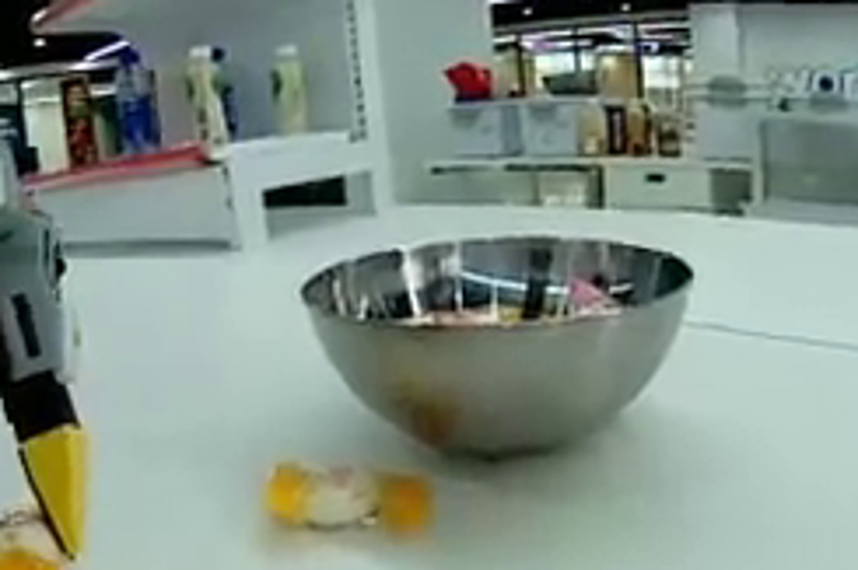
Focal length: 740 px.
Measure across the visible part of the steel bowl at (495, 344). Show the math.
Actual span ≈ 15.4 cm
Edges: (331, 358), (673, 335)
Span in pixels = √((673 - 331)² + (358 - 335)²) = 343 px
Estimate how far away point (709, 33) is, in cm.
553.8
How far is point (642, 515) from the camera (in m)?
0.30
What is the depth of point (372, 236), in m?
1.13
